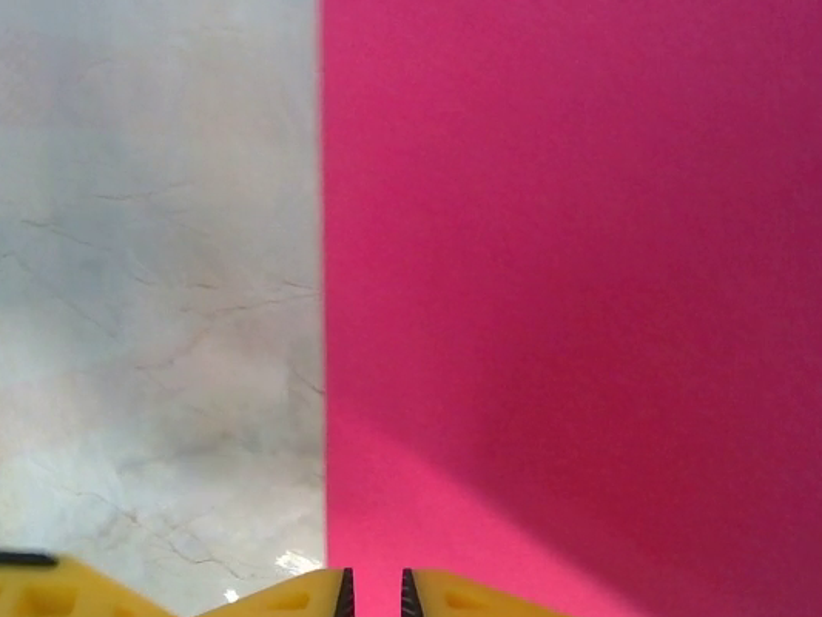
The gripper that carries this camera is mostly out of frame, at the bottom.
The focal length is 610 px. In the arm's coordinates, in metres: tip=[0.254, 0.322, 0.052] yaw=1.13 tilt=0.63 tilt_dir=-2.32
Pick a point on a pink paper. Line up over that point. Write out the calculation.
Pink paper: pixel (599, 202)
Going straight down, the gripper lands at: (486, 498)
Gap right in the image ~ 0.018 m
Gap up in the image ~ 0.058 m
Image right, in the arm's axes = (cos(yaw), sin(yaw)) = (cos(1.13), sin(1.13)) = (0.427, 0.904)
Image up, in the arm's axes = (-sin(yaw), cos(yaw)) = (-0.904, 0.427)
Move = gap right * image right + gap up * image up = 0.018 * (0.427, 0.904) + 0.058 * (-0.904, 0.427) = (-0.045, 0.041) m
Goal = tip + move = (0.254, 0.322) + (-0.045, 0.041) = (0.209, 0.363) m
Length of the move = sqrt((-0.045)**2 + 0.041**2) = 0.061 m
Lined up to begin with (within 0.02 m)? 0.061 >= 0.02, so no
